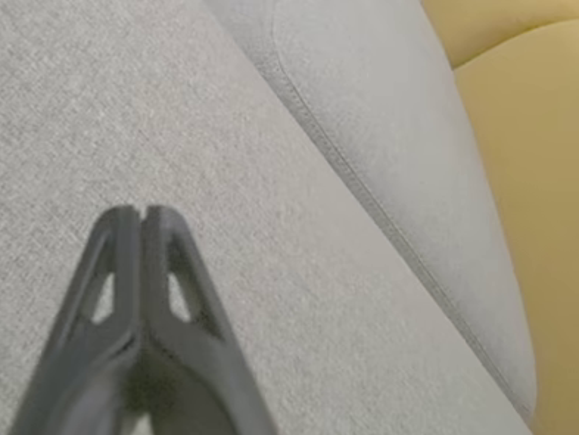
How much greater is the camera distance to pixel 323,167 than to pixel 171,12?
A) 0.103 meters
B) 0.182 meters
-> A
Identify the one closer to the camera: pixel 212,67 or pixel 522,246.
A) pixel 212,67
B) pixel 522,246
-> A
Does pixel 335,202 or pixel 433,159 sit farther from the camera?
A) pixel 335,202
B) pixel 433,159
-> B
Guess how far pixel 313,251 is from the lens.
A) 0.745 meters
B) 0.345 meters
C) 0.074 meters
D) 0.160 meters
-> B
